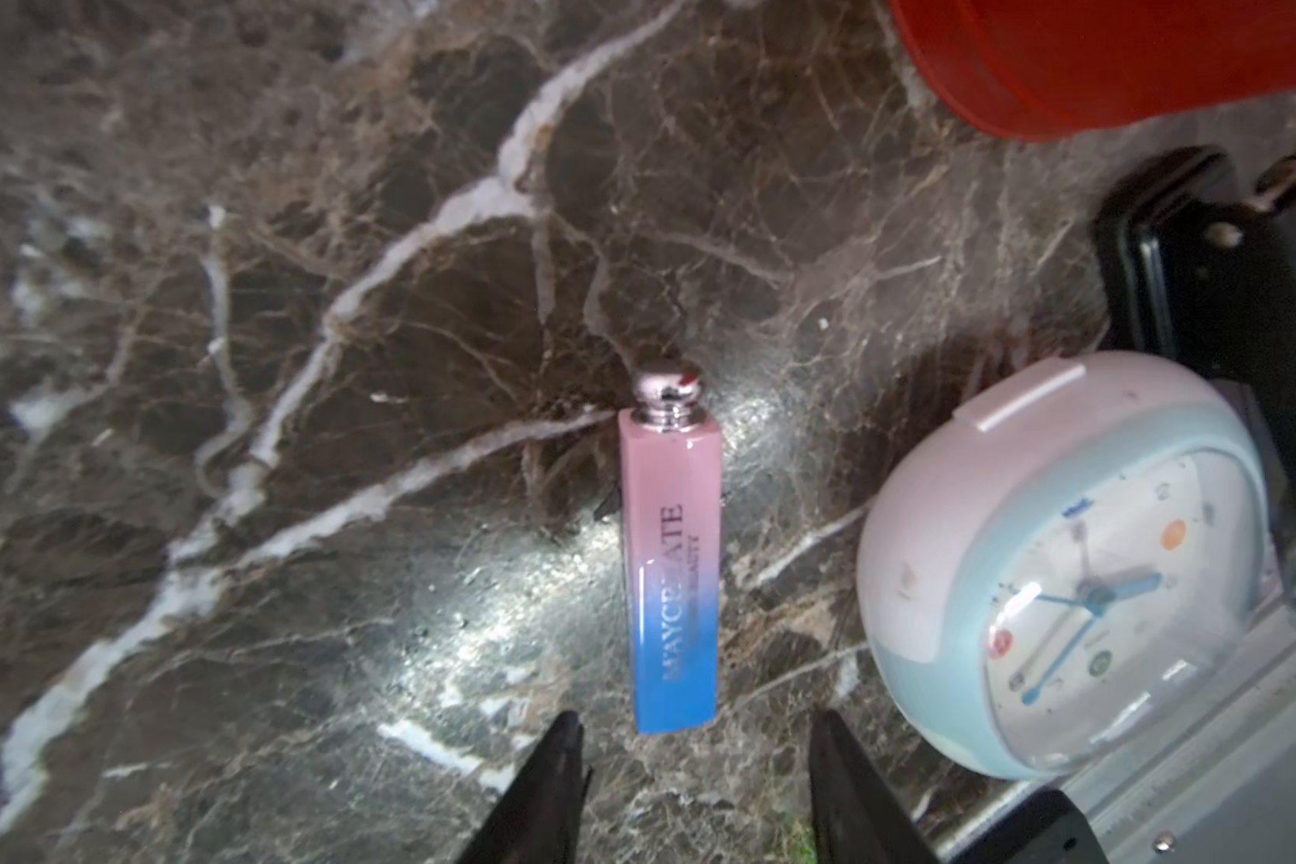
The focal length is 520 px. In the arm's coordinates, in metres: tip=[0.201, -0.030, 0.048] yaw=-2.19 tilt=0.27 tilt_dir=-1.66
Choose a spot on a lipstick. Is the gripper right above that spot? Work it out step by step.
Lipstick: at (669, 571)
Spot straight below the gripper: (677, 617)
Gap right in the picture ≈ -0.002 m
Gap up in the picture ≈ 0.011 m
Picture right, in the arm's axes = (cos(yaw), sin(yaw)) = (cos(-2.19), sin(-2.19)) = (-0.580, -0.814)
Picture up, in the arm's axes = (-sin(yaw), cos(yaw)) = (0.814, -0.580)
Move = gap right · picture right + gap up · picture up = -0.002 · (-0.580, -0.814) + 0.011 · (0.814, -0.580) = (0.010, -0.005) m
Target = tip + move = (0.201, -0.030) + (0.010, -0.005) = (0.211, -0.035) m
Length of the move = √(0.010² + (-0.005)²) = 0.011 m
Lined up (within 0.02 m)? 0.011 < 0.02, so yes
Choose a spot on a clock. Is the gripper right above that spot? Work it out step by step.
Clock: at (1067, 562)
Spot straight below the gripper: (677, 617)
Gap right in the picture ≈ 0.095 m
Gap up in the picture ≈ 0.004 m
Picture right, in the arm's axes = (cos(yaw), sin(yaw)) = (cos(-2.19), sin(-2.19)) = (-0.580, -0.814)
Picture up, in the arm's axes = (-sin(yaw), cos(yaw)) = (0.814, -0.580)
Move = gap right · picture right + gap up · picture up = 0.095 · (-0.580, -0.814) + 0.004 · (0.814, -0.580) = (-0.052, -0.080) m
Target = tip + move = (0.201, -0.030) + (-0.052, -0.080) = (0.149, -0.110) m
Length of the move = √((-0.052)² + (-0.080)²) = 0.095 m
Lined up (within 0.02 m)? 0.095 ≥ 0.02, so no
